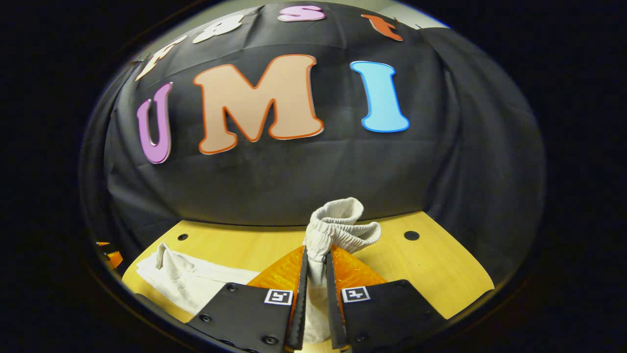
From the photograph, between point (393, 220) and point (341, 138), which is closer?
point (341, 138)

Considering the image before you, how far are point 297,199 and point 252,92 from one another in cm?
30.4

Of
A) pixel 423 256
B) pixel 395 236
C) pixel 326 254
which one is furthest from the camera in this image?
pixel 395 236

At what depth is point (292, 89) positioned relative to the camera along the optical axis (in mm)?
270

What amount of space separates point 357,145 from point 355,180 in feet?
0.327

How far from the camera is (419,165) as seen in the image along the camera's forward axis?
38.2cm

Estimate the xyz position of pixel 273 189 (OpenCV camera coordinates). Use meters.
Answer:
(-0.100, 0.025, 0.372)

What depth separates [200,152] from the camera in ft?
1.022

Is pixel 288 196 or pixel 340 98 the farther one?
pixel 288 196

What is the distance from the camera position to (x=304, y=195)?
1.266 feet

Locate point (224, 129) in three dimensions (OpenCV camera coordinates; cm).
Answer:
(-20.2, -12.9, 29.4)

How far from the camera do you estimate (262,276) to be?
0.080 m

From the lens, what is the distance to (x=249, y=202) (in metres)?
0.386

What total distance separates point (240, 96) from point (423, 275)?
578mm

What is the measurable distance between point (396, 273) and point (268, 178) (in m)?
0.378

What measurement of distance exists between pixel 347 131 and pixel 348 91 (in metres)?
0.101

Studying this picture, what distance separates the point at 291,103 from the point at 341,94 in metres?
0.107

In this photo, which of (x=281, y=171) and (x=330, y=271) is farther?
(x=281, y=171)

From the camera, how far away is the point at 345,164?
357 mm

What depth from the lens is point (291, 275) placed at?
3.32 inches

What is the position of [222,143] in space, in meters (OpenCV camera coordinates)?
(-0.212, -0.095, 0.309)

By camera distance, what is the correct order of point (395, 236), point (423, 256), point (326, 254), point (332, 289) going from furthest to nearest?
point (395, 236) > point (423, 256) > point (326, 254) > point (332, 289)

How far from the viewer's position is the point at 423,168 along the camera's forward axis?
1.277 feet
